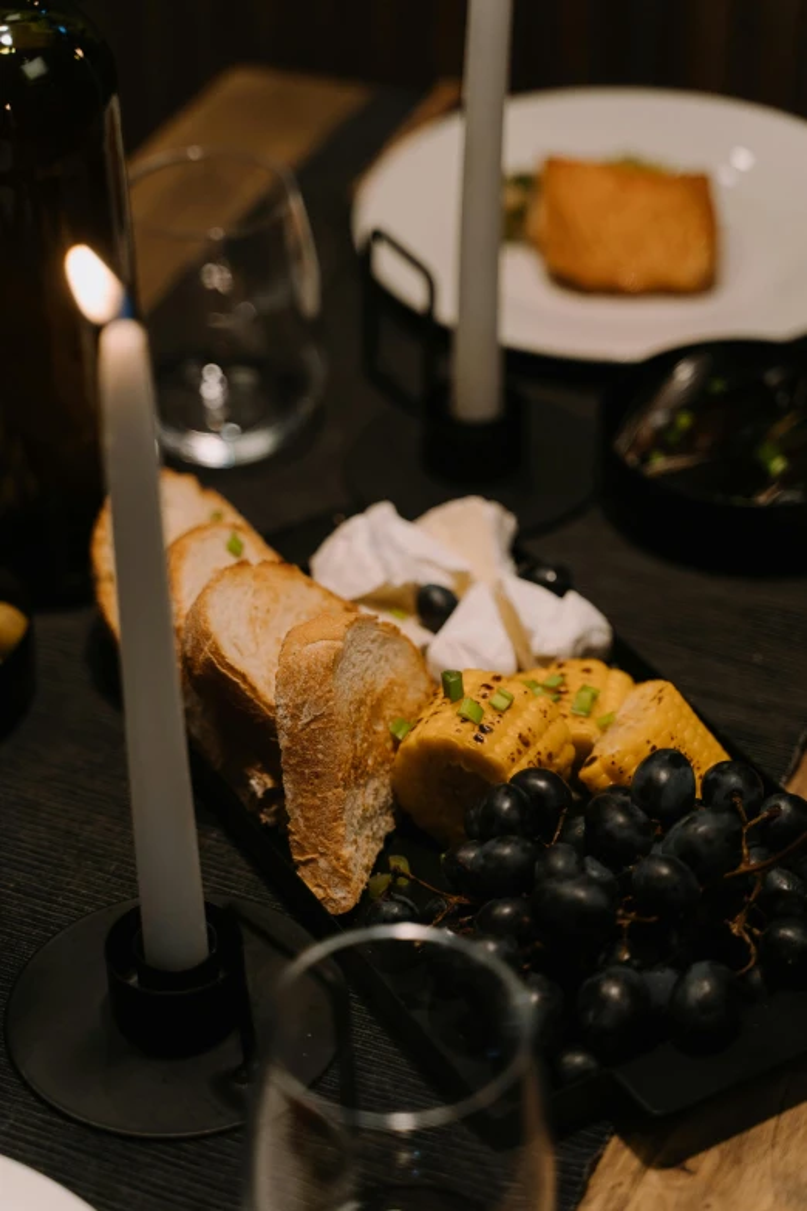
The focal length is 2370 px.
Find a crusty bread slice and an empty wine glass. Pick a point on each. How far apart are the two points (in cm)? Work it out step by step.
Crusty bread slice: pixel (342, 743), depth ≈ 72.8 cm
Empty wine glass: pixel (228, 302), depth ≈ 95.7 cm
Difference across the image ≈ 17.3 cm
Depth difference = 95.7 - 72.8 = 22.9 cm
Distance = √(difference across the image² + depth difference²) = √(17.3² + 22.9²) = 28.7 cm
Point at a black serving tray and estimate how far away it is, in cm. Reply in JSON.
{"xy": [388, 992], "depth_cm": 67.4}
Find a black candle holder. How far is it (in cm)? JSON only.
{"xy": [449, 444], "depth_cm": 93.9}
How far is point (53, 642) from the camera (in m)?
0.874
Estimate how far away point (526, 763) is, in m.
0.729
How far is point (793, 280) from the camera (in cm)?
105.2
